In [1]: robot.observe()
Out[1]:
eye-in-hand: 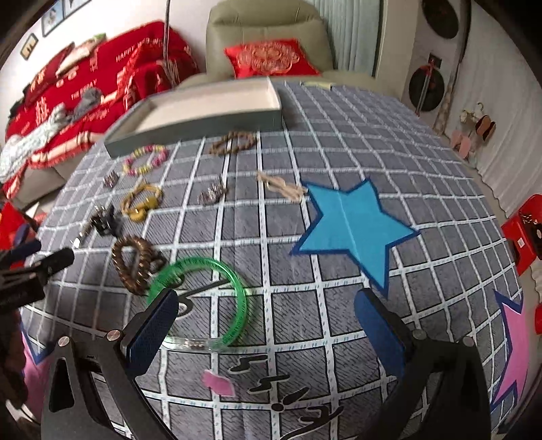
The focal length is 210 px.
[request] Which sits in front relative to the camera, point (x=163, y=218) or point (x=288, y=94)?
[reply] point (x=163, y=218)
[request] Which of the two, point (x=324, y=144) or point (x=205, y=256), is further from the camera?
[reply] point (x=324, y=144)
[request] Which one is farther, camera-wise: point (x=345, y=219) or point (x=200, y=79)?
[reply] point (x=200, y=79)
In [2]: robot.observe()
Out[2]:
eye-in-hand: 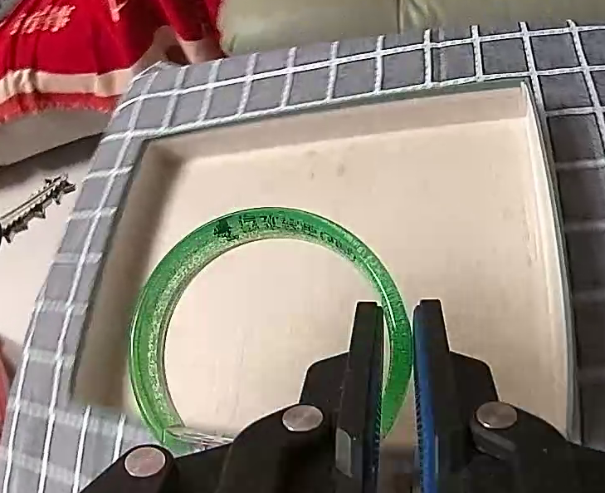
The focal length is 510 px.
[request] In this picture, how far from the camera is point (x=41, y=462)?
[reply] roughly 13.1 in
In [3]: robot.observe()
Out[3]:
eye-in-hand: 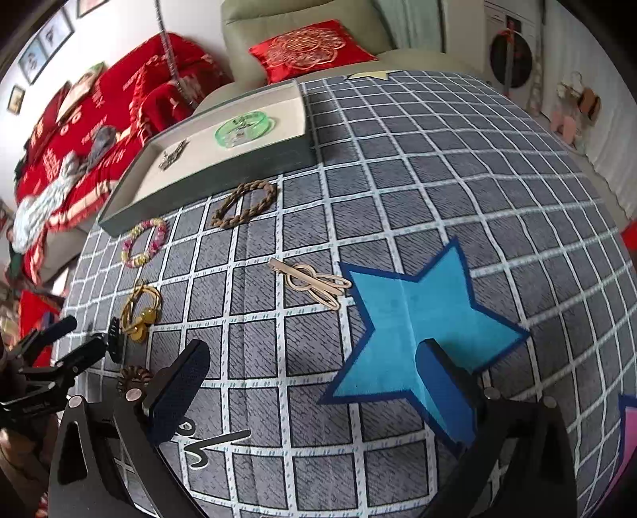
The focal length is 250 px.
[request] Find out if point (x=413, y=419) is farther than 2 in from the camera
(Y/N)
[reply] Y
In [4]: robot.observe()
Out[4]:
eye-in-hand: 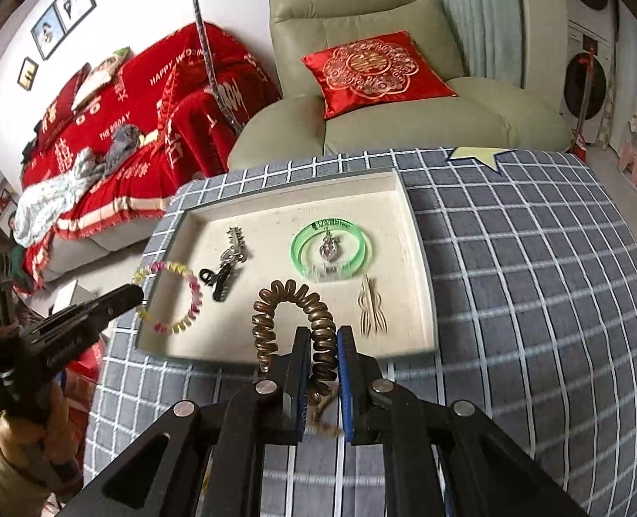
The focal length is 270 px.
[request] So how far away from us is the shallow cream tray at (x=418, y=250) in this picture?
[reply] roughly 8.9 in
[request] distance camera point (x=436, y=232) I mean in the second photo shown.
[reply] roughly 11.5 in
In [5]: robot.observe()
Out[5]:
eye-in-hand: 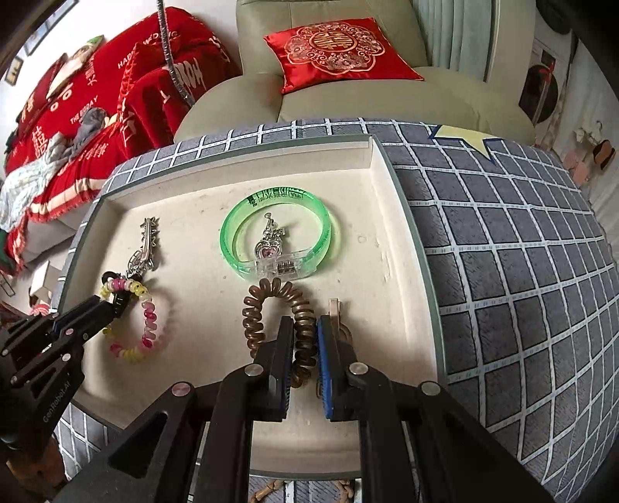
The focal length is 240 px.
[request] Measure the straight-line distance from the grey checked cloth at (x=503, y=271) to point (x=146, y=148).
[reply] roughly 35.4 in
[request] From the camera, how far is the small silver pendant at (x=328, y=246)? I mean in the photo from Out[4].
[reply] roughly 10.9 in
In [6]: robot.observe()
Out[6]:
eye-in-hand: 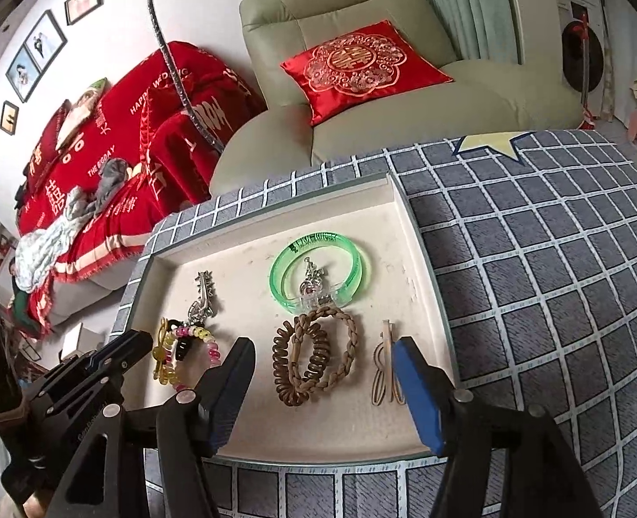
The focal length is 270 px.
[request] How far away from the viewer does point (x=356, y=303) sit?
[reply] roughly 7.8 in
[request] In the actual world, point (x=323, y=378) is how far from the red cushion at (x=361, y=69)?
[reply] roughly 30.1 in
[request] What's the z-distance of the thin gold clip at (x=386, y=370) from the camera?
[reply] roughly 6.3 in
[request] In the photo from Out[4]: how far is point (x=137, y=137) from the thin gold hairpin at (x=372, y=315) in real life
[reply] roughly 61.5 in
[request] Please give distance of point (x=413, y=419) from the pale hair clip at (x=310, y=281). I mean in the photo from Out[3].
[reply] roughly 4.1 in
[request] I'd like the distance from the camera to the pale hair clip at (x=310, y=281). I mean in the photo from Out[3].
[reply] roughly 6.2 in
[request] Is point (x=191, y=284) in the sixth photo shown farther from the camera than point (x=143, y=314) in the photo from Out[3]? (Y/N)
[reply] Y
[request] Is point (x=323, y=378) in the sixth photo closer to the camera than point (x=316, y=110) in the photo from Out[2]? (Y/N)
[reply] Y
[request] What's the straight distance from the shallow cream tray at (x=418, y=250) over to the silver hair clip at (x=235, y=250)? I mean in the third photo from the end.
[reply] roughly 8.0 in
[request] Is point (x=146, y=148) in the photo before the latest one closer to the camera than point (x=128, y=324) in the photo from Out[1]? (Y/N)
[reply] N
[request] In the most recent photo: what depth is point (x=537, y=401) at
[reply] roughly 4.3 in
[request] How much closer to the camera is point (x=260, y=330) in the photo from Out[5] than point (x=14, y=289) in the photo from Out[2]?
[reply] 48.0 in
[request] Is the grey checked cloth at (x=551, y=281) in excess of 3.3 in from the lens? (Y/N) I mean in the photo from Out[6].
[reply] Y
